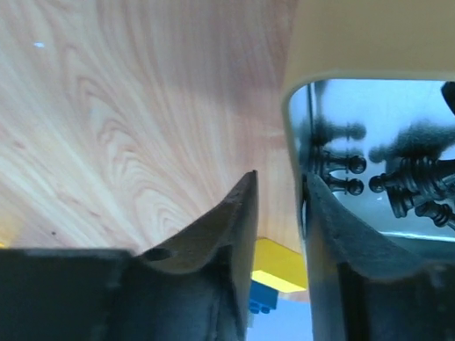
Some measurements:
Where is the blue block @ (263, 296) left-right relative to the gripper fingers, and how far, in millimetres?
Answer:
21 left
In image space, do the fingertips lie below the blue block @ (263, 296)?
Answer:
no
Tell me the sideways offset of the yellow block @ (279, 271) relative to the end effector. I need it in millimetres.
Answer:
3 left
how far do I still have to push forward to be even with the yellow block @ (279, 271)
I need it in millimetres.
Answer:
18
